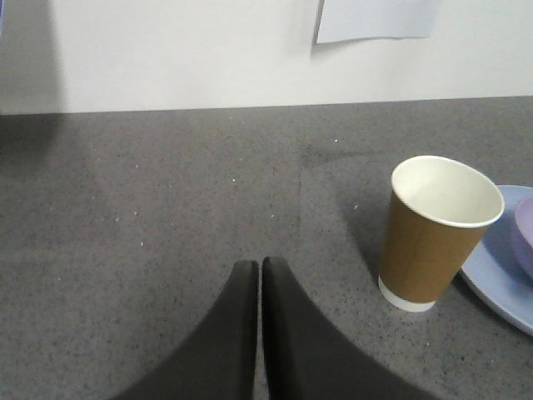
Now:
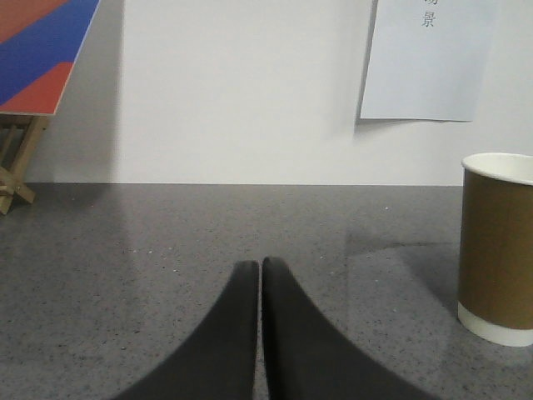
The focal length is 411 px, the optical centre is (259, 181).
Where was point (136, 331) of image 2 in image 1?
[117, 321]
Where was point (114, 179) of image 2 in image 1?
[65, 108]
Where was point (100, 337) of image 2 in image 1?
[87, 331]
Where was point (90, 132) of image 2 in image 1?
[28, 62]
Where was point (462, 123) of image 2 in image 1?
[419, 40]
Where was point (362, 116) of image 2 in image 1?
[318, 40]
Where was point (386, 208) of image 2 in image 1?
[335, 140]
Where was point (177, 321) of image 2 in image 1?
[150, 307]
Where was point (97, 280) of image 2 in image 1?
[73, 262]
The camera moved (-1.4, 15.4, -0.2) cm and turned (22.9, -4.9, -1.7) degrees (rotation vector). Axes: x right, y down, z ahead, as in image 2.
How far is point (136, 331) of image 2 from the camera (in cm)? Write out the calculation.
Same point in image 1: (117, 321)
Lens distortion: small
Without the rotation = (117, 321) rotated by (-22.9, 4.9, 1.7) degrees = (117, 533)
Disparity in y = 533 - 331 = 202 px
Pixels from centre = 533 - 181 = 352 px
Depth = (focal length · move down - pixels from centre · move ahead) / disparity = (411 · 15.4 - 352 · (-0.2)) / 202 = (6329.4 - (-70.4)) / 202 = 6399.8 / 202 = 31.7 cm
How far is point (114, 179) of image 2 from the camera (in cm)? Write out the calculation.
Same point in image 1: (65, 108)
Lens distortion: small
Without the rotation = (65, 108) rotated by (-22.9, 4.9, 1.7) degrees = (105, 269)
Disparity in y = 269 - 179 = 90 px
Pixels from centre = 269 - 181 = 88 px
Depth = (focal length · move down - pixels from centre · move ahead) / disparity = (411 · 15.4 - 88 · (-0.2)) / 90 = (6329.4 - (-17.6)) / 90 = 6347 / 90 = 70.5 cm
